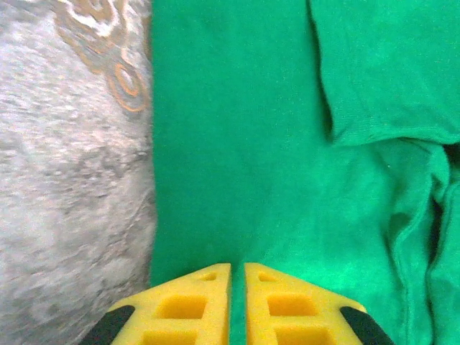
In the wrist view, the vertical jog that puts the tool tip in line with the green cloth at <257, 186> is 0.8 inches up.
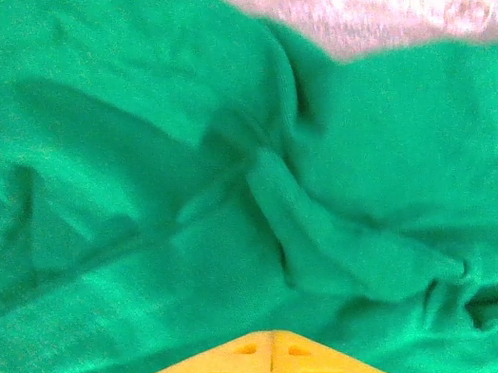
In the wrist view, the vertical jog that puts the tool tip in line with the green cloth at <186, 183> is 0.7 inches up.
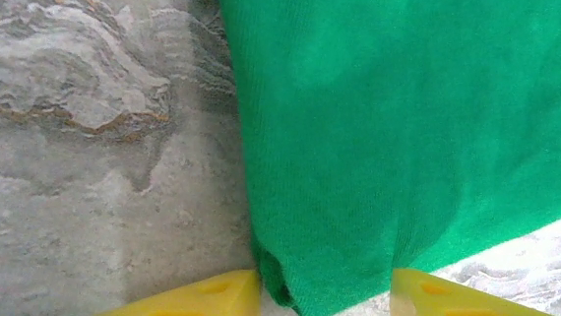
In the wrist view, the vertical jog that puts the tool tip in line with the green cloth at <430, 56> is 1.9 inches up.
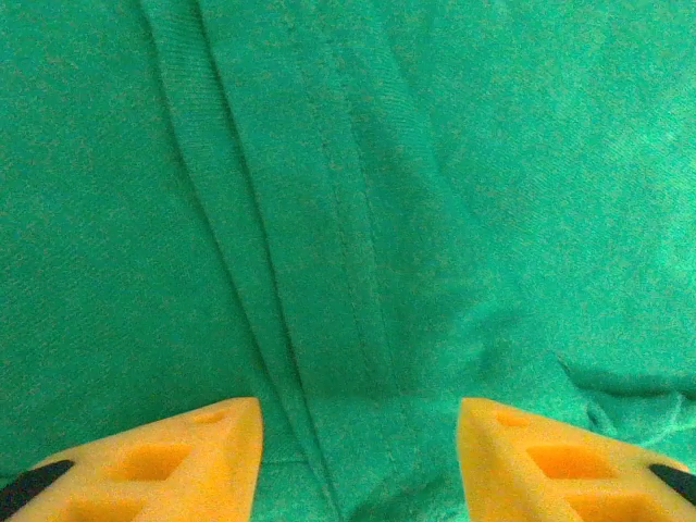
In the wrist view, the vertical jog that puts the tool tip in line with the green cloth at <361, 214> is 1.6 inches up.
